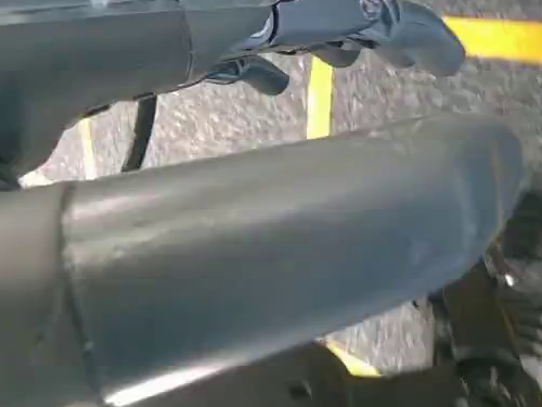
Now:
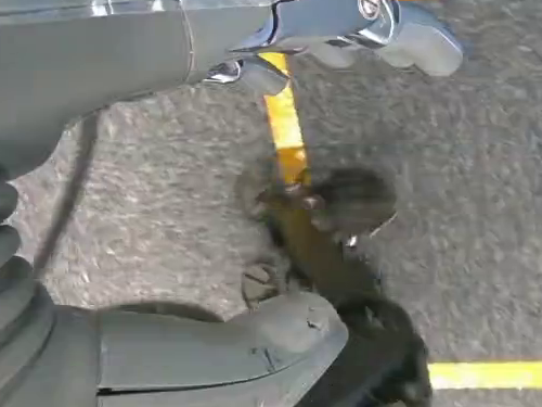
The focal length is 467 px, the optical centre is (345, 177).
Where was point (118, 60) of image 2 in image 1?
moved
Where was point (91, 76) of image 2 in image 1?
moved
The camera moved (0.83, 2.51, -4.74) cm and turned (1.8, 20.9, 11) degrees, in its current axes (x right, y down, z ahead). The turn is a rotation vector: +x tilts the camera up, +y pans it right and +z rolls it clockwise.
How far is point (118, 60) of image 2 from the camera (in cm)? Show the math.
In image 1: it moved, so can't triangulate
Depth by eye ≈ 7.1 cm
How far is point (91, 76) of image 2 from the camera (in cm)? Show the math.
In image 1: it moved, so can't triangulate
Depth by eye ≈ 7.0 cm
